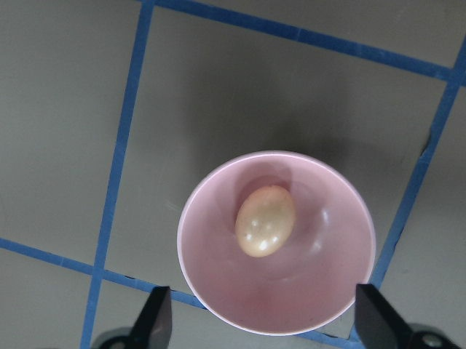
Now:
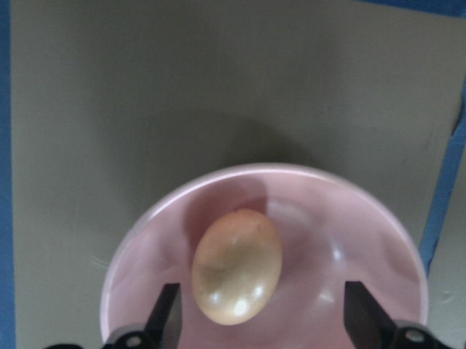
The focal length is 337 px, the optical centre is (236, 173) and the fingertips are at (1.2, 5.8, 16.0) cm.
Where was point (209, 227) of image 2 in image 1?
[251, 194]
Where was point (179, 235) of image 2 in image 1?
[230, 193]
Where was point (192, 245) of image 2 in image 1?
[238, 203]
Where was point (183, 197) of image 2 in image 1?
[235, 165]
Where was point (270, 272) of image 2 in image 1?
[285, 227]
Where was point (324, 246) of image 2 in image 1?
[320, 216]
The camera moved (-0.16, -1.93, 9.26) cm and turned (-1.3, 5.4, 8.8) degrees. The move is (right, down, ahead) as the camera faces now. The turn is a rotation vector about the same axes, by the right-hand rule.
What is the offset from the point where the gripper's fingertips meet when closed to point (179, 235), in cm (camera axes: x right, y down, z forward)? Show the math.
Match in image 1: (230, 193)
Lens distortion: small
Corrected for the turn = (230, 193) rotated by (1.3, -5.4, -8.8) degrees = (201, 189)
Shift in y = 189 − 235 = -46 px
Pixels from centre = 189 − 173 = 16 px
Depth = (focal length × move down − pixels from centre × move ahead) / shift = (337 × (-1.93) − 16 × 9.26) / (-46) = (-650.41 − 148.16) / (-46) = -798.57 / (-46) = 17.4 cm
Right of the camera = (x − centre x) × depth / focal length = (179 − 236) × 17.4 / 337 = -2.9 cm
Down from the camera = (y − centre y) × depth / focal length = (235 − 173) × 17.4 / 337 = 3.2 cm
From the fingertips = (right, down, depth) − fingertips = (-2.9, 3.2, 17.4) − (1.2, 5.8, 16.0) = (-4.1, -2.6, 1.4) cm
Between the fingers? no
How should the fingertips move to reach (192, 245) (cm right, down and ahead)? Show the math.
Match in image 1: (238, 203)
Lens distortion: small
Corrected for the turn = (238, 203) rotated by (1.3, -5.4, -8.8) degrees = (210, 197)
Shift in y = 197 − 245 = -48 px
Pixels from centre = 197 − 173 = 24 px
Depth = (focal length × move down − pixels from centre × move ahead) / shift = (337 × (-1.93) − 24 × 9.26) / (-48) = (-650.41 − 222.24) / (-48) = -872.65 / (-48) = 18.2 cm
Right of the camera = (x − centre x) × depth / focal length = (192 − 236) × 18.2 / 337 = -2.4 cm
Down from the camera = (y − centre y) × depth / focal length = (245 − 173) × 18.2 / 337 = 3.9 cm
From the fingertips = (right, down, depth) − fingertips = (-2.4, 3.9, 18.2) − (1.2, 5.8, 16.0) = (-3.6, -1.9, 2.2) cm
Between the fingers? no
